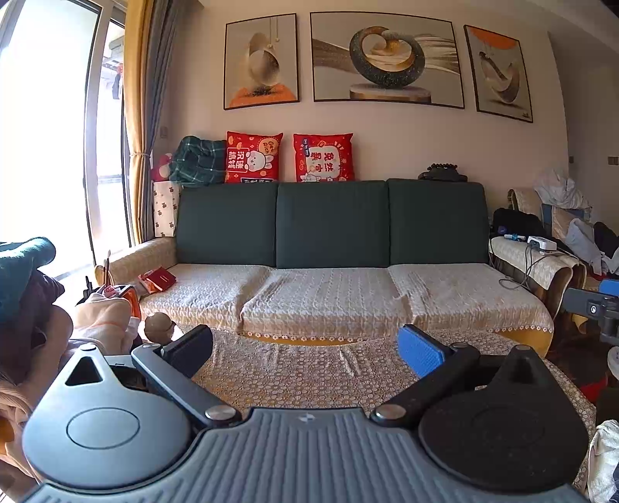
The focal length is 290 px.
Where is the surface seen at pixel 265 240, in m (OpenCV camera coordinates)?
(-0.229, -0.096, 1.585)

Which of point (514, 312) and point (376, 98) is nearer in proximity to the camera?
point (514, 312)

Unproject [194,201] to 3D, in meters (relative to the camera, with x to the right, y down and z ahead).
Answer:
(-0.685, -0.338, 1.626)

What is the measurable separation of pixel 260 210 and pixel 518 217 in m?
1.483

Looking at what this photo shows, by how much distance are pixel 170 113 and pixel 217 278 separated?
1.255m

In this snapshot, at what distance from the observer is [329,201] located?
155.0cm

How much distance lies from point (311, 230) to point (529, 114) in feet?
5.781

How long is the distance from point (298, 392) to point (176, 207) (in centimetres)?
145.0

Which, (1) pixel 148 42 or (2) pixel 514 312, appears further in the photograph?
(1) pixel 148 42

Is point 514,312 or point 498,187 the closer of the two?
point 514,312

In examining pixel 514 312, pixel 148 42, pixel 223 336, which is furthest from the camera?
pixel 148 42

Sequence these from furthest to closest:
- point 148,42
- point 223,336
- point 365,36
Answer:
1. point 365,36
2. point 148,42
3. point 223,336

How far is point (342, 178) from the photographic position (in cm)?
160.8

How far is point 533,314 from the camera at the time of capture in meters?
0.903

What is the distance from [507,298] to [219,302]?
3.882 ft

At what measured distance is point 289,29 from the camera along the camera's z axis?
4.714 ft

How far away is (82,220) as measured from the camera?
1154 mm

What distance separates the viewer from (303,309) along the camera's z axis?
1027 millimetres

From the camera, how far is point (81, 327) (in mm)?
398

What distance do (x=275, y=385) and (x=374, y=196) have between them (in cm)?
121.6

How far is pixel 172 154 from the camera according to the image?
1597mm

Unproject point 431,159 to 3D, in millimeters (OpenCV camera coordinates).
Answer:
(753, -595, 1571)

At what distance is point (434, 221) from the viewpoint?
1478 millimetres
